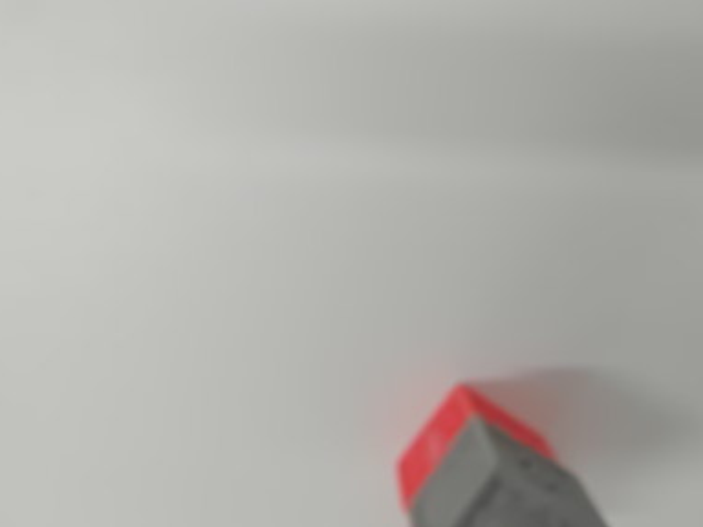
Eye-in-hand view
1. What depth does the camera see the red cube seen at (x=443, y=440) at? Report lengths in centimetres. Round it. Reply in plain English.
Roughly 41 centimeters.
2. I want to know how far the red cube seen at (x=443, y=440) is from pixel (x=249, y=255). Report lengths in centimetres. Round it. Reply in plain English.
Just about 12 centimeters.
3. Estimate the distance between the camera and pixel (x=317, y=81). Report lengths in centimetres. Round it. Reply in plain English.
Roughly 42 centimeters from the viewpoint.
4. Give me the depth of pixel (x=306, y=326). Report lengths in centimetres. Round it. Reply in plain English.
44 centimeters.
5. Where along the depth axis is pixel (x=515, y=125), counting from the camera? Report lengths in centimetres. Round it. Reply in plain English.
Its depth is about 42 centimeters.
6. how far away is pixel (x=249, y=255) from the camera in this shot
Report lengths in centimetres. Round it. Reply in plain English.
Approximately 43 centimeters.
7. Tell me how far it is between pixel (x=381, y=107) and pixel (x=515, y=125). Report lengths in centimetres. Round it. Reply in plain English.
Around 6 centimeters, point to point.
